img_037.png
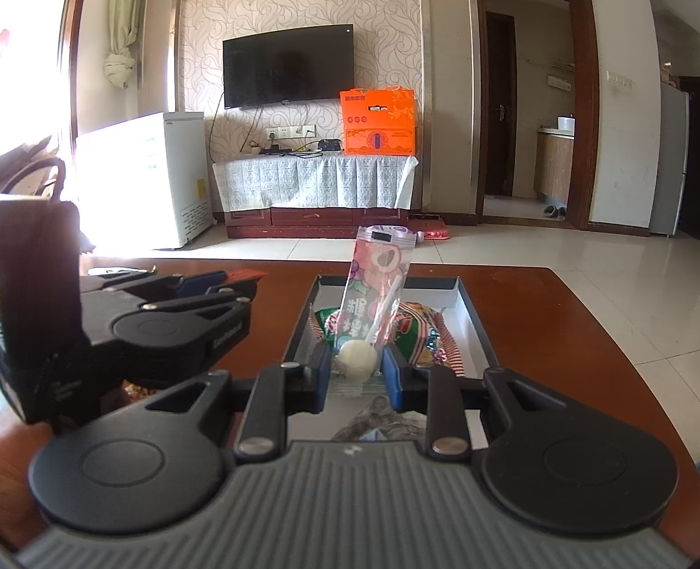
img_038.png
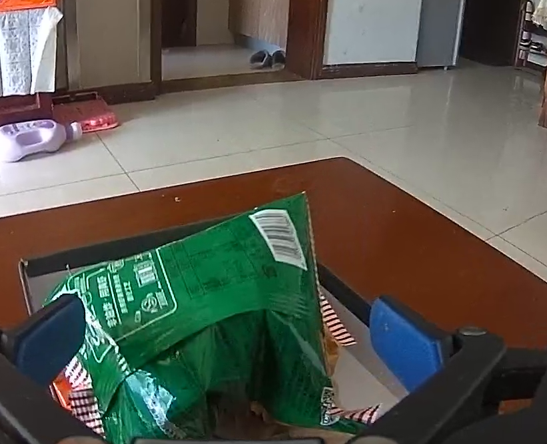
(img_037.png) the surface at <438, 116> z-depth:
1.9 metres
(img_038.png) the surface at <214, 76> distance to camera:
2.6 metres
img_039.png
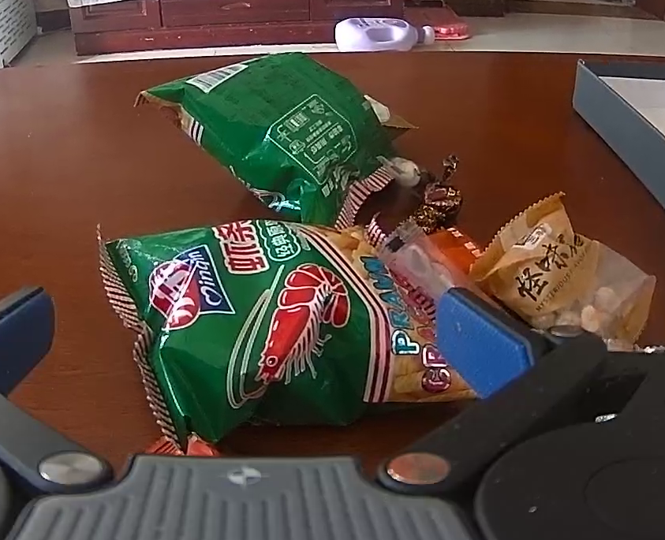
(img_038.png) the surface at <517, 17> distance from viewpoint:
3.7 metres
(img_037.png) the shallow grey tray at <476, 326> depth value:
0.3 metres
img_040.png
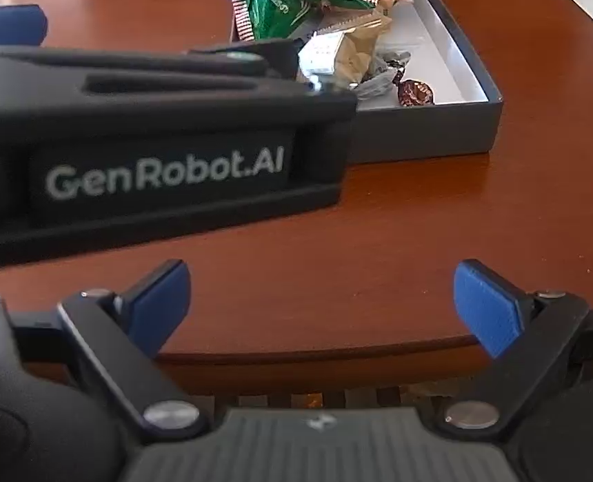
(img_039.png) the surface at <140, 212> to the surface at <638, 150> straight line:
0.3 metres
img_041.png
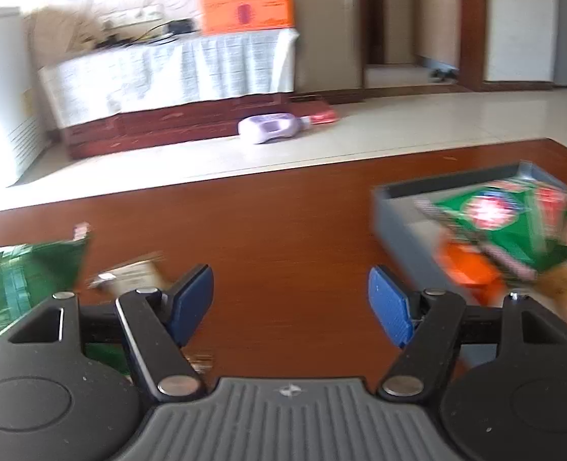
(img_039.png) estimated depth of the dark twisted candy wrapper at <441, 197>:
0.3 metres
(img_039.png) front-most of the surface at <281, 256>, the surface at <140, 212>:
the surface at <281, 256>
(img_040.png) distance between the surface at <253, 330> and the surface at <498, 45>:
0.3 metres
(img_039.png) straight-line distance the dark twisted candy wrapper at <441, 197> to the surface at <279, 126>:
0.1 metres
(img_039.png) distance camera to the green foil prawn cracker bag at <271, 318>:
0.2 metres
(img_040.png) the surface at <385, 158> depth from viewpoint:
0.3 metres
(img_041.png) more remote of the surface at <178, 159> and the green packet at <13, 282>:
the surface at <178, 159>
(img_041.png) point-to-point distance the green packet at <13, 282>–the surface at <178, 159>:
1.5 metres
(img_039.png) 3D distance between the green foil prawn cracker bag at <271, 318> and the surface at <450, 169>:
0.2 metres
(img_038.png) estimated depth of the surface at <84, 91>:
2.1 metres
